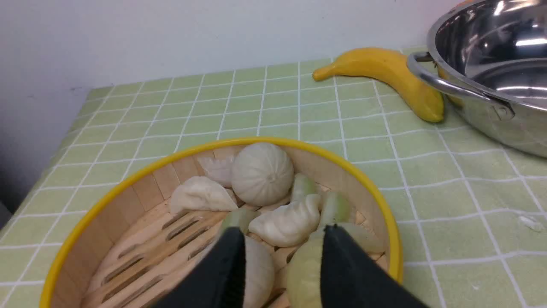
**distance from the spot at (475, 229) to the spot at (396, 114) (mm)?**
Roughly 169 mm

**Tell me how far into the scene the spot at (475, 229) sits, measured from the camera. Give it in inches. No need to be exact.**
Roughly 11 in

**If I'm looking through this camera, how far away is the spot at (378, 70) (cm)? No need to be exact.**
Roughly 47 cm

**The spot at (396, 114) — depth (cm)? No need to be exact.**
Roughly 42 cm

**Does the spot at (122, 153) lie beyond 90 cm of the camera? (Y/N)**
N

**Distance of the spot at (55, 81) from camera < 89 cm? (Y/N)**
Y

